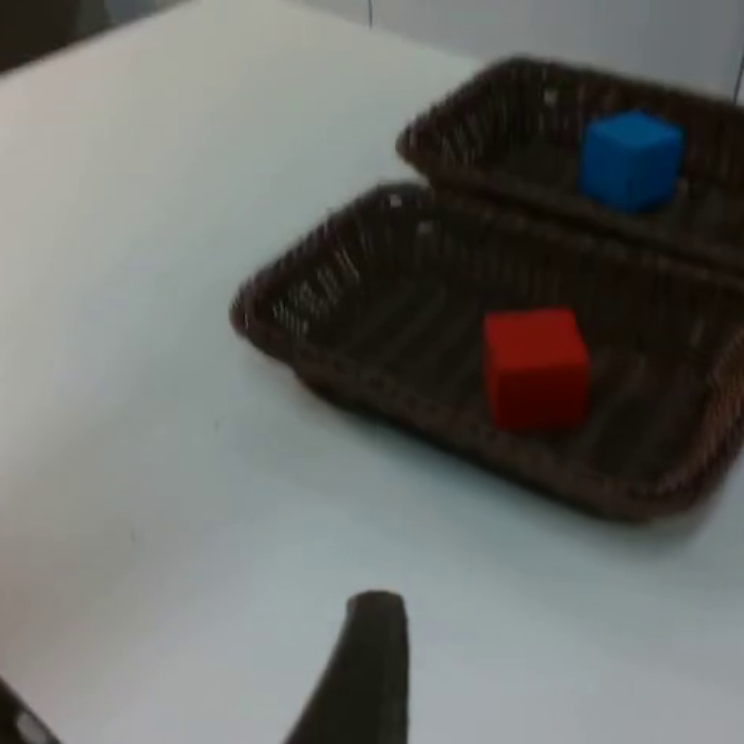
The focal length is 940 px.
What's the grasp width for the red cube @ [537, 368], in inches? A rough figure will do.
Answer: Roughly 2 inches.
As seen in the photo, which lies farther from the camera: the red cube @ [537, 368] or the blue cube @ [630, 160]?
Answer: The blue cube, by depth.
